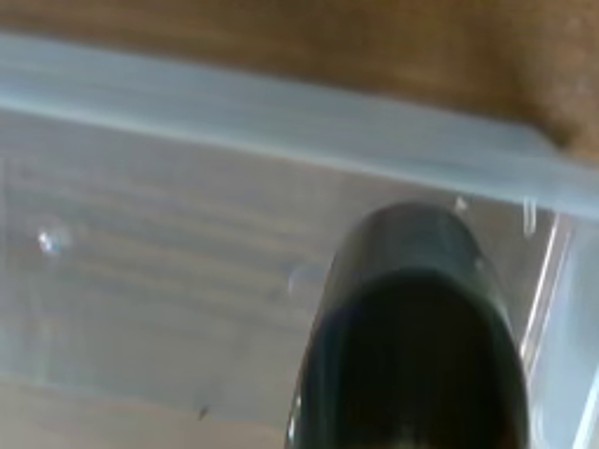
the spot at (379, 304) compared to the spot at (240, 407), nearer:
the spot at (379, 304)
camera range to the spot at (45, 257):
25 centimetres
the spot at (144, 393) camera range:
26 centimetres
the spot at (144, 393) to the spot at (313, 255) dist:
8 centimetres
